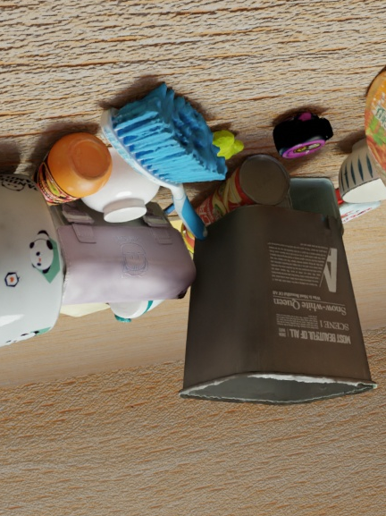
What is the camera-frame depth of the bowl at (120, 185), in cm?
95.0
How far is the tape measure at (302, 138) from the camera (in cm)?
91.9
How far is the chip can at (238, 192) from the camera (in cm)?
110.3
